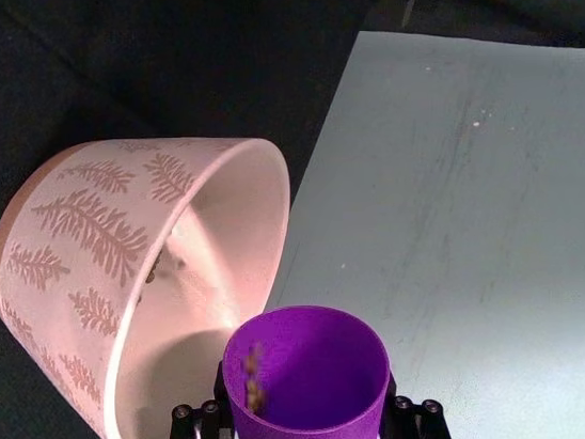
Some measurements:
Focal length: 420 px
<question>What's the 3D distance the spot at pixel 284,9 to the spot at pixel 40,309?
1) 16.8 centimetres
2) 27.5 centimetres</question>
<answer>2)</answer>
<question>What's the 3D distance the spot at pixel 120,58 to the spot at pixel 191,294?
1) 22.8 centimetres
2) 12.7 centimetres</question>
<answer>2)</answer>
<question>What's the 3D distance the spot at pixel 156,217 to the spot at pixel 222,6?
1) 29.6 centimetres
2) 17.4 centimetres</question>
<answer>2)</answer>
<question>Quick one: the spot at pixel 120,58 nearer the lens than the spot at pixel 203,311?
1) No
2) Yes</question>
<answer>2)</answer>
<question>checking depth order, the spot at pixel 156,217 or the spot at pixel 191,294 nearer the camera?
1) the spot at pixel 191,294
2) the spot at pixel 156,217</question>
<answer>2)</answer>
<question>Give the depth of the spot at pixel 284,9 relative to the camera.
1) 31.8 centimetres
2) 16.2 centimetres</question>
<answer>1)</answer>
